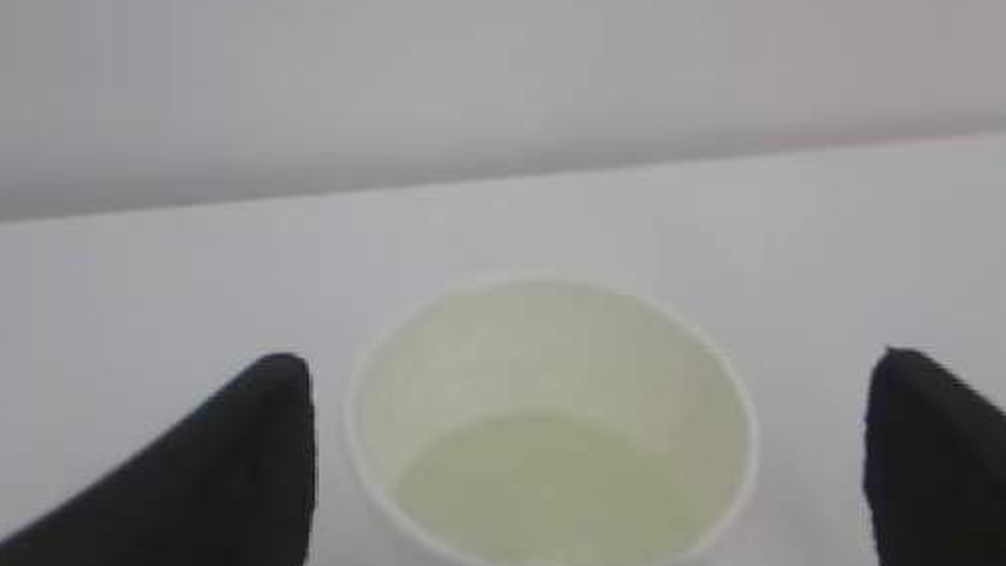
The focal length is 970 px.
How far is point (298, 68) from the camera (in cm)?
45.8
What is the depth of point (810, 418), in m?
0.37
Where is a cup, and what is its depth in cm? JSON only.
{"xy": [553, 438], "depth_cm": 24.8}
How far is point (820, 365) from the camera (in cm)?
39.4
